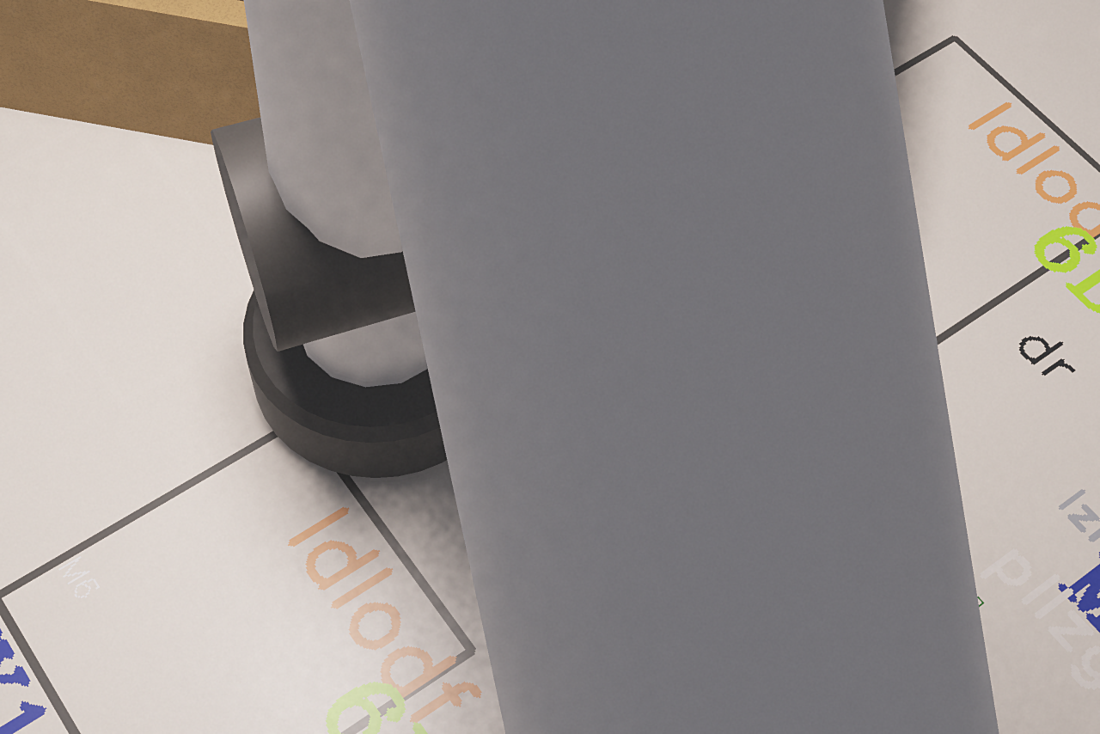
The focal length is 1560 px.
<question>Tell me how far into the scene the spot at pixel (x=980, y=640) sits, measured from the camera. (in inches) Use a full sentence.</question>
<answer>The distance from the camera to the spot at pixel (x=980, y=640) is 6.8 in.</answer>
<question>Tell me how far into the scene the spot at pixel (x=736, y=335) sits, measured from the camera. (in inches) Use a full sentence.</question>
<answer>The distance from the camera to the spot at pixel (x=736, y=335) is 5.8 in.</answer>
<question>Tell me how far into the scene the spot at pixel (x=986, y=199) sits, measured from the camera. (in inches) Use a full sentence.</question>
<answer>The distance from the camera to the spot at pixel (x=986, y=199) is 25.1 in.</answer>
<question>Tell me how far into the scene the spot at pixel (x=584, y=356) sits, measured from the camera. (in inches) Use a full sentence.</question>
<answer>The distance from the camera to the spot at pixel (x=584, y=356) is 5.9 in.</answer>
